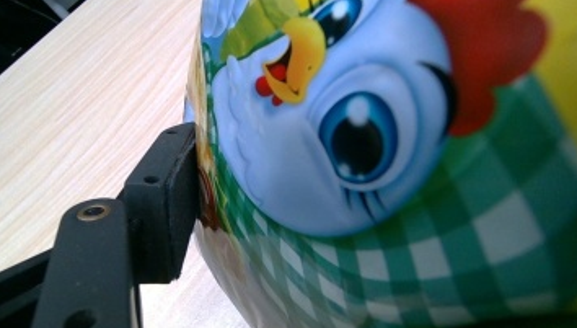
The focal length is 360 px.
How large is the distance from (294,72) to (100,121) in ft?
0.904

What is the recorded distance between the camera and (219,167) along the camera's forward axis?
8.1 cm

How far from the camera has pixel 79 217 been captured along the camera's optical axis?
7.0 cm

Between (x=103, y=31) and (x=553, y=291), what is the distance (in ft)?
1.408

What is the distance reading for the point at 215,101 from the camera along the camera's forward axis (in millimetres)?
78

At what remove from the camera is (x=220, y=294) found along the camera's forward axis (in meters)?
0.178

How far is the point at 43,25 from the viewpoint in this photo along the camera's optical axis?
62.31 inches

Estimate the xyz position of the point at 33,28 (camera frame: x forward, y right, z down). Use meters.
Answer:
(1.602, -1.235, -0.655)

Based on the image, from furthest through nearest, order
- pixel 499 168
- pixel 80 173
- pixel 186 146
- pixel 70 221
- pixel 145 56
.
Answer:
pixel 145 56, pixel 80 173, pixel 186 146, pixel 70 221, pixel 499 168

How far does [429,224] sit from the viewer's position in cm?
5.3

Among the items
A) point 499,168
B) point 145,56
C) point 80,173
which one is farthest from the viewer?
point 145,56

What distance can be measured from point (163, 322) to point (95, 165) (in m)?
0.139

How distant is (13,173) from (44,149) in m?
0.033

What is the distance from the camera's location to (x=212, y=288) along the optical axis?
18.1 centimetres

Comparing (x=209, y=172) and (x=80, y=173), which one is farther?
(x=80, y=173)

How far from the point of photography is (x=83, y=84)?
12.81 inches

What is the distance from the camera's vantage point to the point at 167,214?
0.253ft

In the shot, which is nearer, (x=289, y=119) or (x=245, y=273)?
(x=289, y=119)

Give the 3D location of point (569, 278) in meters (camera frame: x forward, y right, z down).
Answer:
(0.046, 0.034, 0.014)

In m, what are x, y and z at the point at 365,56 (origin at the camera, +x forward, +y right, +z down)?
(0.051, 0.011, -0.016)

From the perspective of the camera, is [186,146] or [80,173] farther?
[80,173]

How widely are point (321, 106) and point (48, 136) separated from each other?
327 millimetres
